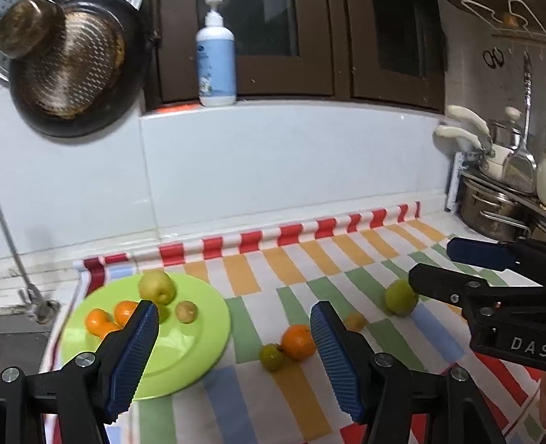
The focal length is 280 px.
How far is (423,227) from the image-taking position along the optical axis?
0.569 metres

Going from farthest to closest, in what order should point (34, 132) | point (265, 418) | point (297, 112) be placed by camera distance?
point (297, 112) > point (34, 132) > point (265, 418)

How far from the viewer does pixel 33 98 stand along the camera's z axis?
24.3 centimetres

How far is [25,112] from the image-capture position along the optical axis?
0.251 m

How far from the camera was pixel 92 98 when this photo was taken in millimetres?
283

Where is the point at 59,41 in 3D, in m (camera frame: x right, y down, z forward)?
(-0.264, -0.245, 0.223)

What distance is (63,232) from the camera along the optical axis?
14.58 inches

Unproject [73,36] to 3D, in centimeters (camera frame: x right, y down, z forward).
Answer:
(-24.4, -24.9, 22.9)

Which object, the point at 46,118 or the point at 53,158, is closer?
the point at 46,118

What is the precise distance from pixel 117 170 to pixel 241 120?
206 mm

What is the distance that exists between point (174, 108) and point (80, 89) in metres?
0.157

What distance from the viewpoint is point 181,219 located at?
0.445m

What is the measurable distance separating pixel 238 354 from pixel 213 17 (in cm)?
47.4

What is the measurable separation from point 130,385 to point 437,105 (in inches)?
33.42

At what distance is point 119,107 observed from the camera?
32.0 centimetres

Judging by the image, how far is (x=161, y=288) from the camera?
33.2 cm

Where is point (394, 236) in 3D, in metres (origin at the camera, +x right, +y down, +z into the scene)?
(0.253, 0.027, 0.540)

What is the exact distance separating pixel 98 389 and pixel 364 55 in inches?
25.92

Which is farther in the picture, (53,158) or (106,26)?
(53,158)

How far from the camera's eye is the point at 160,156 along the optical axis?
0.391 m

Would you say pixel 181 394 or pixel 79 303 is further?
pixel 79 303

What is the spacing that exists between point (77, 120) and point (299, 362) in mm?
417

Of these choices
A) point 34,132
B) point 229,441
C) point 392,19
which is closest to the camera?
point 229,441
